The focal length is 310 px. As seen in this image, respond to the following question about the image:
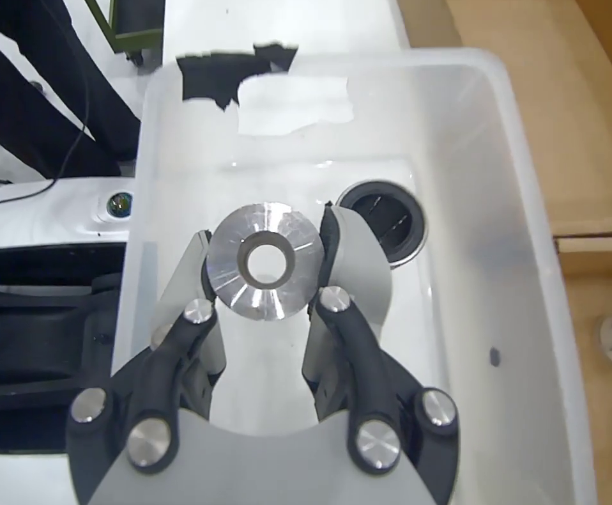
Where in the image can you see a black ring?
(386, 220)

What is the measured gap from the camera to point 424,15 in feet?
0.797

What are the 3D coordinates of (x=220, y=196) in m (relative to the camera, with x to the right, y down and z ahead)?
(-0.071, -0.044, 0.240)

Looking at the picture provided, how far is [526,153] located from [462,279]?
85mm

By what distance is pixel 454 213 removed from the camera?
210 mm

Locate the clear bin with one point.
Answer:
(520, 177)

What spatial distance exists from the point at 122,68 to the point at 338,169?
3.848 feet

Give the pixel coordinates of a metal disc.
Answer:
(265, 269)

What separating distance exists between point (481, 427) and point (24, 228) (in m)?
0.657

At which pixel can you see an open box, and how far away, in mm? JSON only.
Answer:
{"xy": [549, 54], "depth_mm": 282}

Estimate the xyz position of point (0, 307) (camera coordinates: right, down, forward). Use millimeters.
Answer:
(-521, 97, 461)

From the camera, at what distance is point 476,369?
0.617 ft

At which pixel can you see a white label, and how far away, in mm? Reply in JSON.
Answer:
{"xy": [294, 108], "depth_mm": 192}

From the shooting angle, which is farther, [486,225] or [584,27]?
[584,27]

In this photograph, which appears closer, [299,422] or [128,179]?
[299,422]

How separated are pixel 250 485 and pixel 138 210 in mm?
127

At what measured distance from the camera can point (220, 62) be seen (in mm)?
156

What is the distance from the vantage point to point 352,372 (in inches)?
2.93

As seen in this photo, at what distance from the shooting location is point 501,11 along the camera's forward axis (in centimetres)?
29.4

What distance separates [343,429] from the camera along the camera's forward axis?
6.4 cm

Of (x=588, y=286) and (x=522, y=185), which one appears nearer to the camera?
(x=522, y=185)

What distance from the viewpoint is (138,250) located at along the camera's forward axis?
13.5cm
